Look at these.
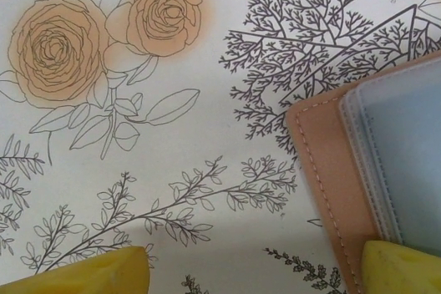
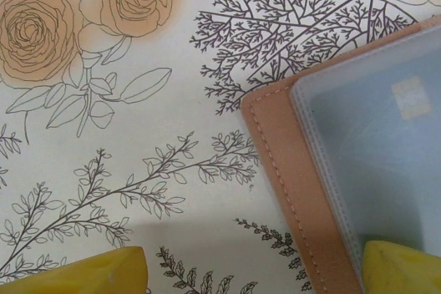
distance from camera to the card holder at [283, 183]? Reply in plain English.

That's 10 cm.

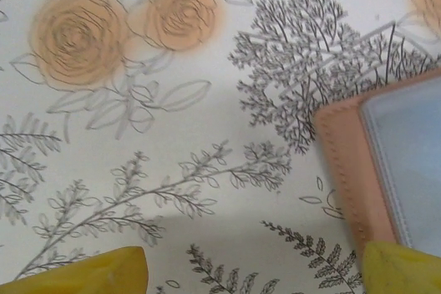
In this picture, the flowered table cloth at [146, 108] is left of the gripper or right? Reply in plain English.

left

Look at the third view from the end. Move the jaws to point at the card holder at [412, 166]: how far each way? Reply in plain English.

4 cm to the right and 3 cm up in the gripper frame.

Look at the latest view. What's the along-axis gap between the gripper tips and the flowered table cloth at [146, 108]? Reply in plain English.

Approximately 5 cm.

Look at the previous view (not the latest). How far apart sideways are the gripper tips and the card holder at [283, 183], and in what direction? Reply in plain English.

Close to 1 cm to the right.

